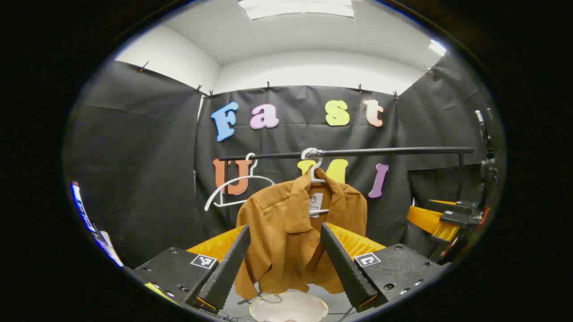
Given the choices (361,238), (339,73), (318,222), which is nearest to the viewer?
(361,238)

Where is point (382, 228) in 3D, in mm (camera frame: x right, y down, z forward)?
(681, 502, 736)

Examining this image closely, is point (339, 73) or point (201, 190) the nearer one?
point (201, 190)

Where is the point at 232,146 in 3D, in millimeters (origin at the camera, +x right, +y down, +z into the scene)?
(-384, -153, 989)

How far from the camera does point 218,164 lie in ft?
3.207

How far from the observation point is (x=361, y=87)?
3.091 ft

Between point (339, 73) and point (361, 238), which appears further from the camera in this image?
point (339, 73)

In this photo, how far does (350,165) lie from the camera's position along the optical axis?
0.885 meters

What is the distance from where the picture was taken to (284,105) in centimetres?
97.6

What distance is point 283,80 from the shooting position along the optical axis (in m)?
1.408

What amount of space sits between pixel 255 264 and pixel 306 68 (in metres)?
2.035

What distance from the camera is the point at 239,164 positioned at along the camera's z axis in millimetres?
952

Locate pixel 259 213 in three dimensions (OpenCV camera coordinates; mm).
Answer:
(-59, 129, 321)

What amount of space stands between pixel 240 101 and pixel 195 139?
510 millimetres

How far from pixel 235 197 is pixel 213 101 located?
934 mm

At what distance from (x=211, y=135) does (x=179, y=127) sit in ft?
0.945

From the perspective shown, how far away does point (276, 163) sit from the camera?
94.1 cm

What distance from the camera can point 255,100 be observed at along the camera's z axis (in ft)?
3.276

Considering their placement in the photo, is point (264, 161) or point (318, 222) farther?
point (264, 161)

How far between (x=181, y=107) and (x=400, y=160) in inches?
67.58

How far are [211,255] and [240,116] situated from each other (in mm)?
1079

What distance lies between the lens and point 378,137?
84.5cm

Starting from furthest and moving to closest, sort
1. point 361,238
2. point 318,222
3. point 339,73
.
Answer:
point 339,73, point 318,222, point 361,238
